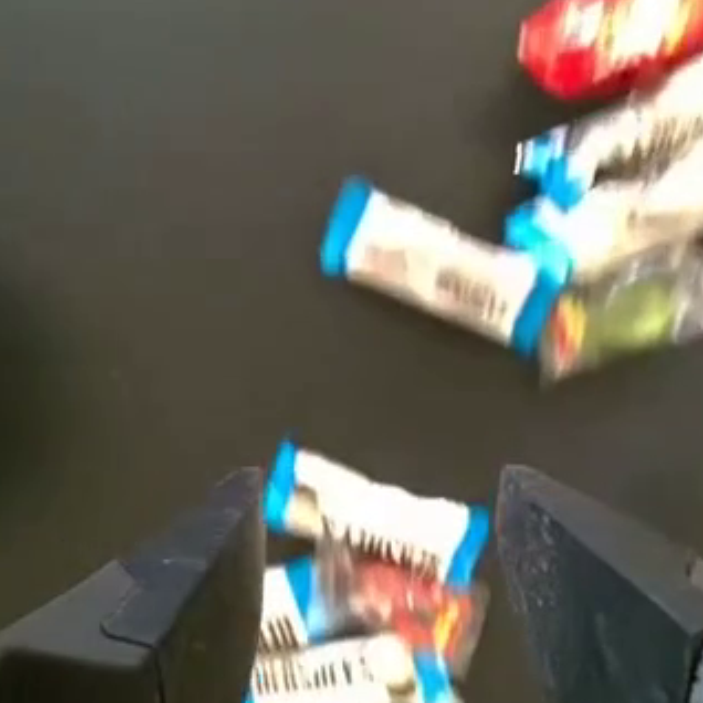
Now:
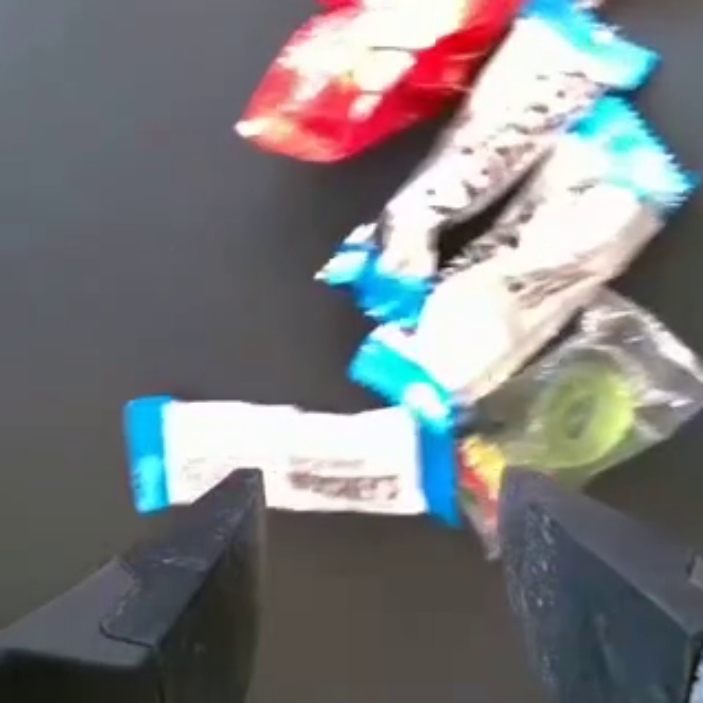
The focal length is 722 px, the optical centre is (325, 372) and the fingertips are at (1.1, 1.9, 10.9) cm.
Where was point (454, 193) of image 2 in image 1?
[627, 141]
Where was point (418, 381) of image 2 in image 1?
[553, 246]
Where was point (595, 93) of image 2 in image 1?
out of view
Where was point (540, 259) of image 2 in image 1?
[658, 204]
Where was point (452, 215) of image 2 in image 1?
[618, 154]
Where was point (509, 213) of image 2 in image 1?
[651, 167]
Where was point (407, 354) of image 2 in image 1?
[552, 227]
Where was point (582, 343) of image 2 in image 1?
[662, 270]
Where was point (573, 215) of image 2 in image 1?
[690, 185]
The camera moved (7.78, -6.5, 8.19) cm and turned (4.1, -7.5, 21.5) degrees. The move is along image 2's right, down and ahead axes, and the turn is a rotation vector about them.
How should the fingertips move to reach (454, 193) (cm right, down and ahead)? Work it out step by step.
In image 1: (627, 141)
Lens distortion: small
Without the rotation = (627, 141) rotated by (-4.1, 7.5, -21.5) degrees = (630, 70)
Shift in x = 630 - 454 = 176 px
Pixels from centre = 630 - 325 = 305 px
Depth = (focal length * move right - pixels from centre * move ahead) / shift = (722 * 7.78 - 305 * 8.19) / 176 = (5617.16 - 2497.95) / 176 = 3119.21 / 176 = 17.7 cm
Right of the camera = (x - centre x) * depth / focal length = (454 - 325) * 17.7 / 722 = 3.2 cm
Down from the camera = (y - centre y) * depth / focal length = (193 - 372) * 17.7 / 722 = -4.4 cm
Offset = (right, down, depth) - fingertips = (3.2, -4.4, 17.7) - (1.1, 1.9, 10.9) = (2.1, -6.3, 6.8) cm
Between the fingers? no
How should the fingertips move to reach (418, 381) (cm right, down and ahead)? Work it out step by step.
In image 1: (553, 246)
Lens distortion: small
Without the rotation = (553, 246) rotated by (-4.1, 7.5, -21.5) degrees = (600, 198)
Shift in y = 198 - 381 = -183 px
Pixels from centre = 198 - 372 = -174 px
Depth = (focal length * move down - pixels from centre * move ahead) / shift = (722 * (-6.5) - (-174) * 8.19) / (-183) = (-4693 - (-1425.06)) / (-183) = -3267.94 / (-183) = 17.9 cm
Right of the camera = (x - centre x) * depth / focal length = (418 - 325) * 17.9 / 722 = 2.3 cm
Down from the camera = (y - centre y) * depth / focal length = (381 - 372) * 17.9 / 722 = 0.2 cm
Offset = (right, down, depth) - fingertips = (2.3, 0.2, 17.9) - (1.1, 1.9, 10.9) = (1.2, -1.7, 7.0) cm
Between the fingers? no
